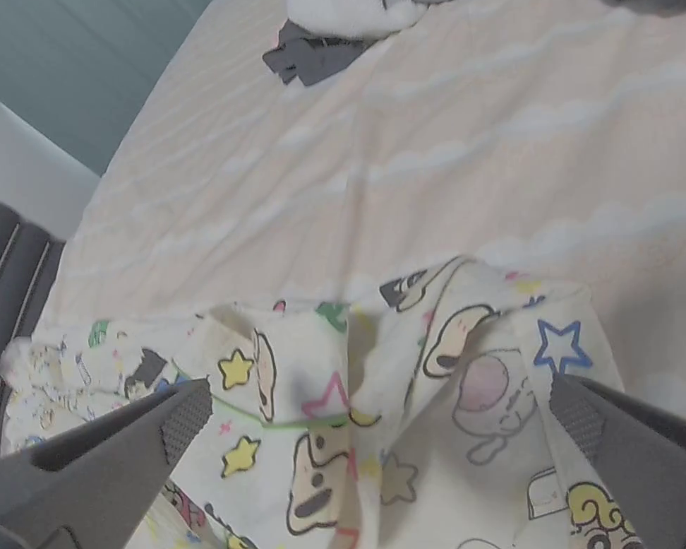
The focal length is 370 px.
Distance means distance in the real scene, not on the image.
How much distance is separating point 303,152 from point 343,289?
0.135m

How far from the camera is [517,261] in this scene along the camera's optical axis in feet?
0.523

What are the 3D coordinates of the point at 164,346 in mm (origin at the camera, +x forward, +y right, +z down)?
(256, -129, 55)

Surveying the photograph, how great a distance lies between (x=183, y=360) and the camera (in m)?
0.211

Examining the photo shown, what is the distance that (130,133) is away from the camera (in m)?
0.698

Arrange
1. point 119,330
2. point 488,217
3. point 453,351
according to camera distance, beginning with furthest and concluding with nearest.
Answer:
point 119,330 > point 488,217 > point 453,351

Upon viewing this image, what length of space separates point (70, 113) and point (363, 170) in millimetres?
2100

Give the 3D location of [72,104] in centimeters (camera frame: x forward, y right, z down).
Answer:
(151.1, -142.4, -79.8)

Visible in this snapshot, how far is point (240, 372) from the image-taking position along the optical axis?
20.4 centimetres

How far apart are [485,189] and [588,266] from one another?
0.222 feet

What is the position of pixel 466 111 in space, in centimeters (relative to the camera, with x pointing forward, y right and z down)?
(21.0, 7.9, -10.2)

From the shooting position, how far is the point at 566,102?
0.171 metres

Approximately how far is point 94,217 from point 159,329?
0.437 meters

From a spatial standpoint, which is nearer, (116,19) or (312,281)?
(312,281)

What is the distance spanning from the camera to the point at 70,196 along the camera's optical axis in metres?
1.761

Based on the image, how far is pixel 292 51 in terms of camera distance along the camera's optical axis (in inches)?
13.05

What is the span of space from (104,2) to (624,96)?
1786mm

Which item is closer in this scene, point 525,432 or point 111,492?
point 111,492

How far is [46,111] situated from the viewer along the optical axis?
150.3 centimetres

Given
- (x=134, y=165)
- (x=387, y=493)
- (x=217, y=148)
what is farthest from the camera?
(x=134, y=165)

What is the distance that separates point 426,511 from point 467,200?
0.491 ft

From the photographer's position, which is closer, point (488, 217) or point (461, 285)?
point (461, 285)

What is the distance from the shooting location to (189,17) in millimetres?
1201
